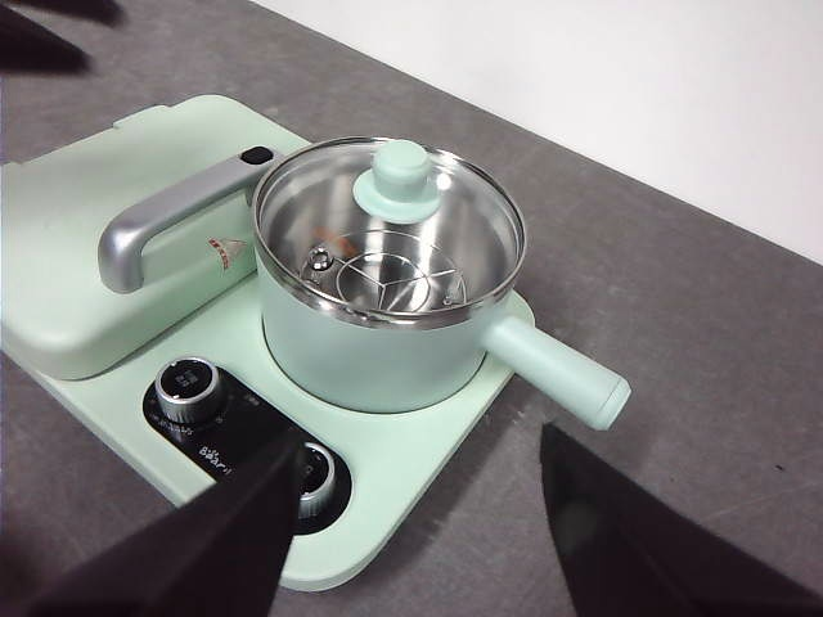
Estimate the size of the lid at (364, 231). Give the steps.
Real size ≈ 15.2 cm
Edge pixels: (256, 228), (524, 236)
Size in pixels = √((524 − 256)² + (236 − 228)²) = 268 px
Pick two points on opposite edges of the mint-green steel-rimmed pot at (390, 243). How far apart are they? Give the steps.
Real size ≈ 15.8 cm
Edge pixels: (433, 402), (452, 155)
Size in pixels = √((452 − 433)² + (402 − 155)²) = 248 px
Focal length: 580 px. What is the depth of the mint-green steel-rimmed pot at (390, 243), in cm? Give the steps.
Distance from the camera = focal length × real size / size in pixels = 580 × 15.8 / 248 = 37.0 cm
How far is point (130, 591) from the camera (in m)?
0.068
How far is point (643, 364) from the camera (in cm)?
48.3
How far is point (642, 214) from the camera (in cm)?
63.3
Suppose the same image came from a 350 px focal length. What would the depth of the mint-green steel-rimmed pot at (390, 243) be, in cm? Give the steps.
Distance from the camera = focal length × real size / size in pixels = 350 × 15.8 / 248 = 22.3 cm
